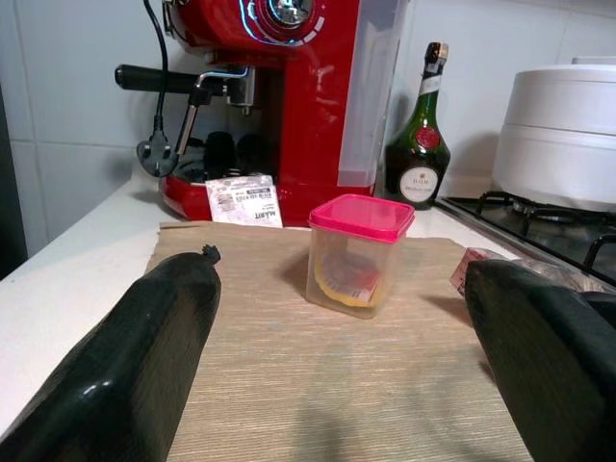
Answer this for the image: the surface at x=331, y=156 closer to the camera than the surface at x=50, y=292? True or false?
Answer:
False
At what distance from the camera does the surface at x=81, y=316 appear (mm)?
Answer:
235mm
Check whether the surface at x=257, y=397 lies at a greater depth than the surface at x=375, y=301. True or false?
Answer:
False
How far does the surface at x=330, y=287 lie from the point of view of this shot (mm)?
Answer:
273mm
Quick one: depth of the surface at x=363, y=391 (mm)?
Answer:
197mm
